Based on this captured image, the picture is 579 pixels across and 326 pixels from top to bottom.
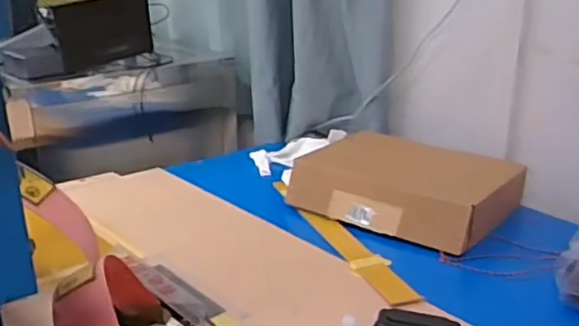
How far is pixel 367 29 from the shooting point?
4.770 ft

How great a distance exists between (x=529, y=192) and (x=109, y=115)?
99.1 cm

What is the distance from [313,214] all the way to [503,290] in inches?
14.45

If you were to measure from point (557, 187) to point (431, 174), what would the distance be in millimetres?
369

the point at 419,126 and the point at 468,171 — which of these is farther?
the point at 419,126

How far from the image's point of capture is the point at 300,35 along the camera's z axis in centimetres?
151.2

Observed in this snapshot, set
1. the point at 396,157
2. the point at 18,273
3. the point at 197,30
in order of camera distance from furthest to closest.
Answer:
the point at 197,30
the point at 396,157
the point at 18,273

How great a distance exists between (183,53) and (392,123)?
0.705 metres

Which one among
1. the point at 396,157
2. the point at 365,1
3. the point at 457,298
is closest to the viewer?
the point at 457,298

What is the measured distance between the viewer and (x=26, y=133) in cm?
148.1

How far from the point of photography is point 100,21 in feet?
1.193

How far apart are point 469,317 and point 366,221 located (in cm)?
23.9

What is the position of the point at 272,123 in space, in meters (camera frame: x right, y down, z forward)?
(-0.040, -0.097, 1.626)

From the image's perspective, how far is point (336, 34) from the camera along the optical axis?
1488 millimetres

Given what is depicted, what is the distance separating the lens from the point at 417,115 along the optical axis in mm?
1488

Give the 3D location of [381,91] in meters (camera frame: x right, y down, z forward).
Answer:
(0.212, -0.162, 1.493)

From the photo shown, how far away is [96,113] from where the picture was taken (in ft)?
5.174

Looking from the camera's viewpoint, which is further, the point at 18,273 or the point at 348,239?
the point at 348,239

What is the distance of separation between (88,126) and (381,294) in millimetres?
941

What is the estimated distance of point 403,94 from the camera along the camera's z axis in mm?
1507

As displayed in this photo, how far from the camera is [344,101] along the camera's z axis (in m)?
1.533

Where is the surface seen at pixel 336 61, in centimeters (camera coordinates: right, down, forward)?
(11.0, -23.0, 150.8)

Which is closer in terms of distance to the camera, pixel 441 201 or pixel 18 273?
pixel 18 273
